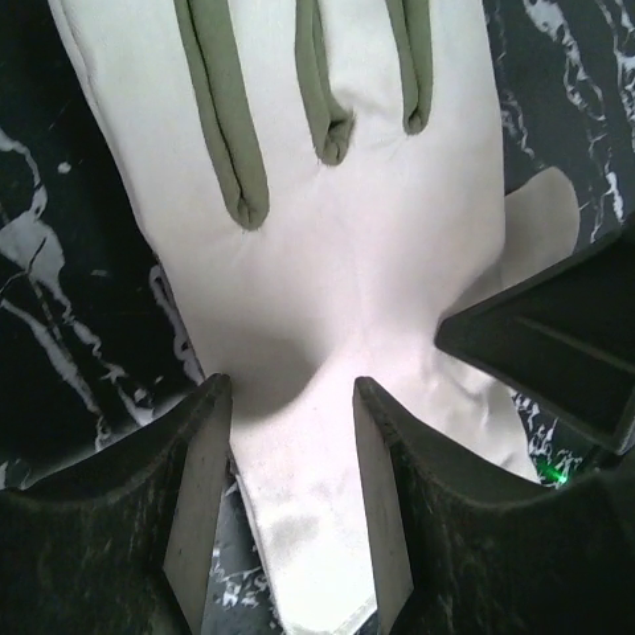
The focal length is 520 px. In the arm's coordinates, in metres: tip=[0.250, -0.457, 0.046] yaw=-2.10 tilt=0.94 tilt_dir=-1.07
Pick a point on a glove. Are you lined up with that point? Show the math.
Glove: pixel (306, 146)
Spot straight below the gripper: (262, 377)
Gap right in the image ≈ 0.014 m
Gap up in the image ≈ 0.072 m
Image right, in the arm's axes = (cos(yaw), sin(yaw)) = (cos(-2.10), sin(-2.10)) = (-0.505, -0.863)
Image up, in the arm's axes = (-sin(yaw), cos(yaw)) = (0.863, -0.505)
Move = gap right × image right + gap up × image up = 0.014 × (-0.505, -0.863) + 0.072 × (0.863, -0.505) = (0.055, -0.048) m
Target = tip + move = (0.250, -0.457) + (0.055, -0.048) = (0.305, -0.505) m
Distance to move = √(0.055² + (-0.048)²) = 0.073 m
Lined up (within 0.02 m)? 0.073 ≥ 0.02, so no
